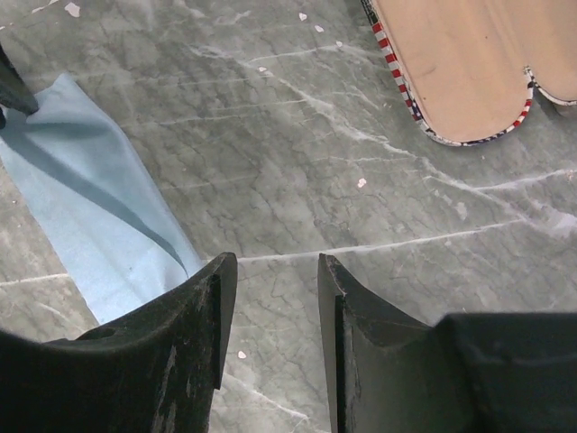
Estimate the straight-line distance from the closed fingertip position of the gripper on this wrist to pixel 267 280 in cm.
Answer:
5.6

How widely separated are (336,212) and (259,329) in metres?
0.07

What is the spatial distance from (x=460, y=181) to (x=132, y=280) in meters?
0.18

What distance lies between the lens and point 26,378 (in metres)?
0.04

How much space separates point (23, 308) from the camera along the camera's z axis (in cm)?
20.3

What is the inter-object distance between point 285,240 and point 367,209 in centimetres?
4.6

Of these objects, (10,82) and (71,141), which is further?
(71,141)

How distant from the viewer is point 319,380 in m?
0.20

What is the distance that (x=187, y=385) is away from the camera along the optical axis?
0.08m

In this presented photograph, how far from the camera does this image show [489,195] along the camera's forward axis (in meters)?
0.20

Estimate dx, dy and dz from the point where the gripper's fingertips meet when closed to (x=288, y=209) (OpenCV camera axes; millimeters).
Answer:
(4, -21, 55)

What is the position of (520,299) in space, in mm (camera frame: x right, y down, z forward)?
(122, 43, 203)

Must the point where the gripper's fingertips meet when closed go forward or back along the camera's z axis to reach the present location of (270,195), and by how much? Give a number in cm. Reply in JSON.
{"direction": "forward", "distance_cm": 5.5}

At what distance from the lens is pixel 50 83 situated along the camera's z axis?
0.20 m

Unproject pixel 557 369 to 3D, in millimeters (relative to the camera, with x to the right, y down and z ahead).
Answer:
(22, 12, 31)

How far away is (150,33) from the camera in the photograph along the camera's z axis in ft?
0.68

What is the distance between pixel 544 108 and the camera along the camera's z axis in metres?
0.20

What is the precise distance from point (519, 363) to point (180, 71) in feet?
0.69

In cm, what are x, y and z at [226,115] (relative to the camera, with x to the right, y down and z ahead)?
(-3.2, -5.3, 20.5)

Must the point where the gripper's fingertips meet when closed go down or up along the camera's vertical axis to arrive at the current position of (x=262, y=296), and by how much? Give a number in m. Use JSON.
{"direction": "down", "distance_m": 0.023}

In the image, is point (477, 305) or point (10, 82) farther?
point (477, 305)

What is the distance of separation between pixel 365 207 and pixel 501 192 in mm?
73

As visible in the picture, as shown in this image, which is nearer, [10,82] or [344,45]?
[10,82]

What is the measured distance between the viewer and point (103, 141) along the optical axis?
8.05 inches

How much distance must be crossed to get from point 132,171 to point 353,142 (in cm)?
11.7
